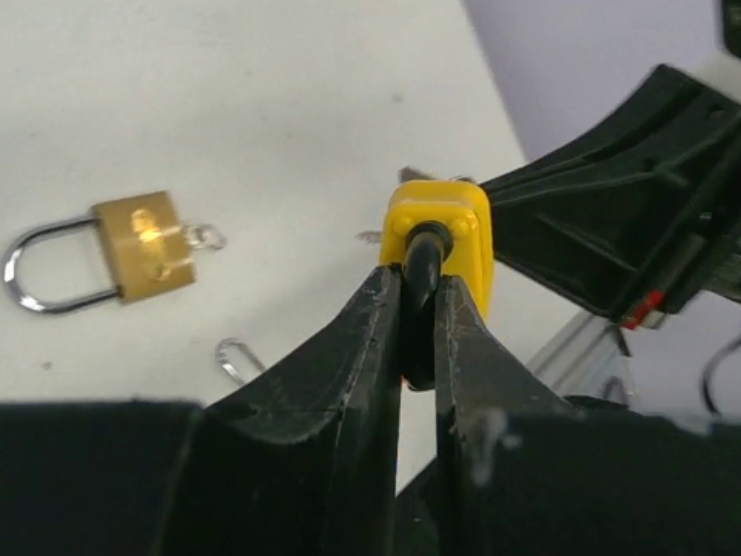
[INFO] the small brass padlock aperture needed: 2.5 inches
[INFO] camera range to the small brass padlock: 17.1 inches
